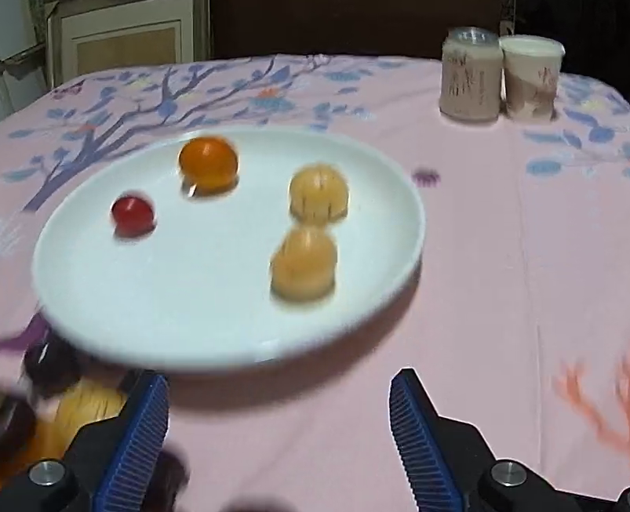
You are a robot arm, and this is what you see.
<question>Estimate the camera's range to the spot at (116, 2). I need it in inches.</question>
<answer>51.7 in</answer>
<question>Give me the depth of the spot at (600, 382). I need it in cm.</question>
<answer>22.1 cm</answer>
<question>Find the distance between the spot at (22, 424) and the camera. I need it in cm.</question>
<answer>17.4 cm</answer>
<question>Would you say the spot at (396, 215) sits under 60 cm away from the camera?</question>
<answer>yes</answer>
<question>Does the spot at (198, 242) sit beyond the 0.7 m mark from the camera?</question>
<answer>no</answer>
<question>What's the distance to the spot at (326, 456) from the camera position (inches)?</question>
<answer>8.2 in</answer>
